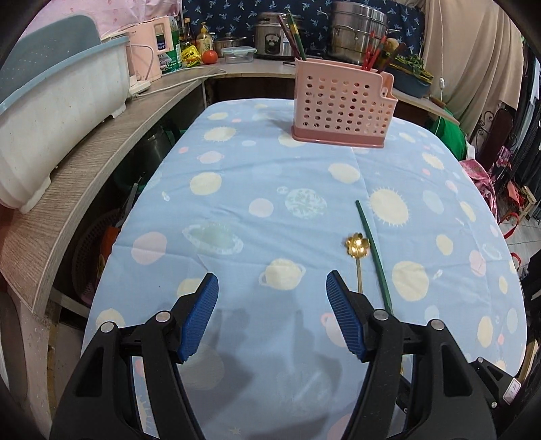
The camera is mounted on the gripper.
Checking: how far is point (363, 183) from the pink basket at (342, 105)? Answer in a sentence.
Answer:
The straight-line distance between point (363, 183) and the pink basket at (342, 105) is 0.14m.
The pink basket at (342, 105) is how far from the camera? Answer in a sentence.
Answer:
From the lens, the pink basket at (342, 105) is about 0.29m away.
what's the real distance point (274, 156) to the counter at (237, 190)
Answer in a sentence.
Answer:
Measured in 3D, the distance from point (274, 156) to the counter at (237, 190) is 0.09m.
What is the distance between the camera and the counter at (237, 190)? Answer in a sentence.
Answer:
The distance from the camera to the counter at (237, 190) is 0.27m.
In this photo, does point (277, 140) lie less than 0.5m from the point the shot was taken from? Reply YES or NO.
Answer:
YES.
